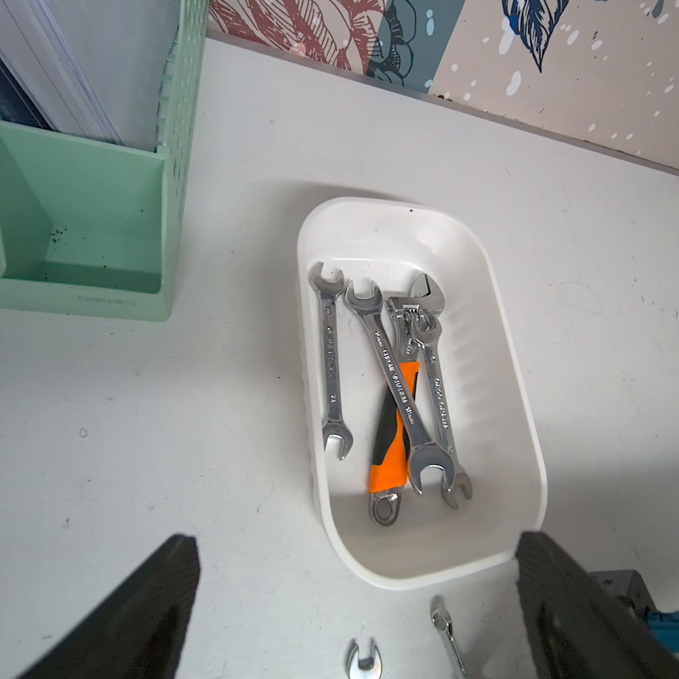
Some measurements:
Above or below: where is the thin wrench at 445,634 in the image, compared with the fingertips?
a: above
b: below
b

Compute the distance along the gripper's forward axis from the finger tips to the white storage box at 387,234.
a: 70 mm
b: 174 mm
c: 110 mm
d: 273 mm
d

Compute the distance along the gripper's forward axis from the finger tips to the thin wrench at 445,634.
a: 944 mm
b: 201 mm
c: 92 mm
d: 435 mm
c

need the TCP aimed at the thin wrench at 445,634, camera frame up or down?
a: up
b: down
b

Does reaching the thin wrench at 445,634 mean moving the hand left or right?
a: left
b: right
b

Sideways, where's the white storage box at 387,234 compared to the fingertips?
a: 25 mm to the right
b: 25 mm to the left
a

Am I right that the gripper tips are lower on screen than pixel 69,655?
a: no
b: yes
a

